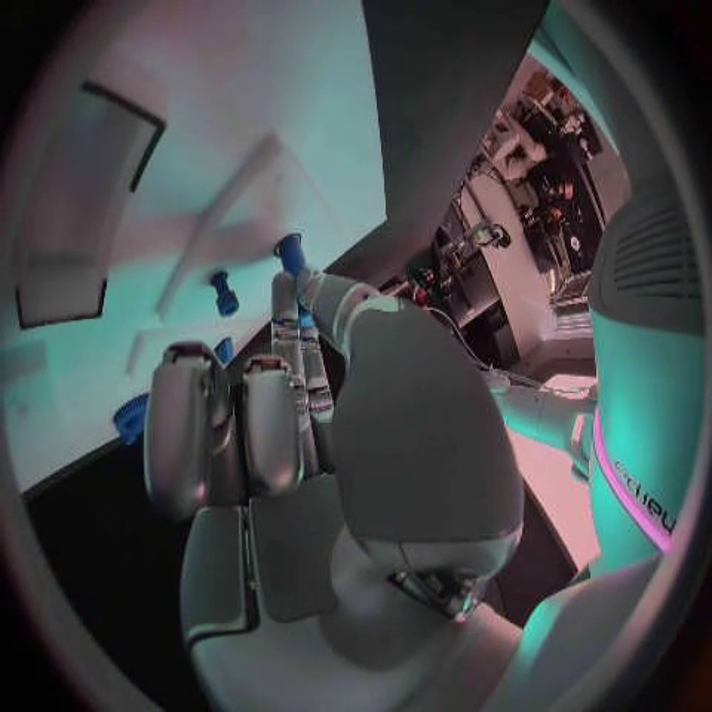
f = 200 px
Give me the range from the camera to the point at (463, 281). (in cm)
The depth is 124.9 cm.
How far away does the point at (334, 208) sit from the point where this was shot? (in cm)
Approximately 13.6 cm.
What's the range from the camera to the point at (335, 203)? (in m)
Approximately 0.132 m.
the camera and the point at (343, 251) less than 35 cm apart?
yep
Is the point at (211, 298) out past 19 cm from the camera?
nope
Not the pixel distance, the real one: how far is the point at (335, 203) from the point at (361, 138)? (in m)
Just about 0.047 m.
